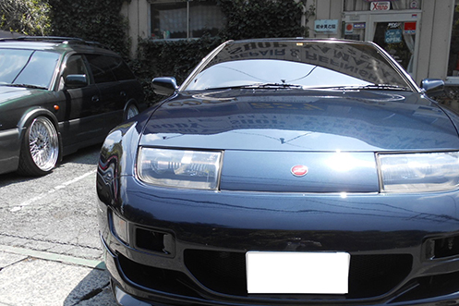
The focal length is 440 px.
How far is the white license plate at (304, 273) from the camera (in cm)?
143.2
